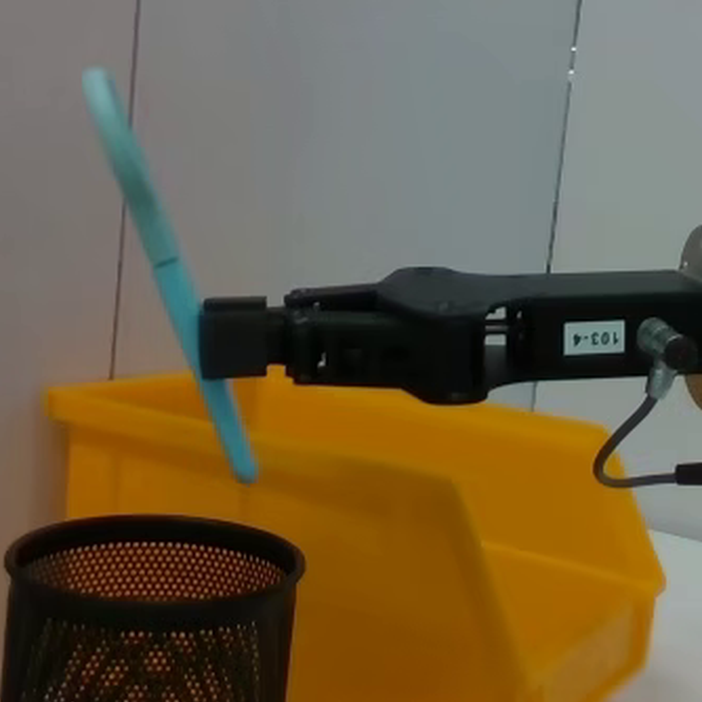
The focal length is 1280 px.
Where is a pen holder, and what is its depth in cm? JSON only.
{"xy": [152, 667], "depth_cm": 33.1}
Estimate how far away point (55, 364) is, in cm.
51.2
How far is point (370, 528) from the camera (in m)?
0.44
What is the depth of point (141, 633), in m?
0.33
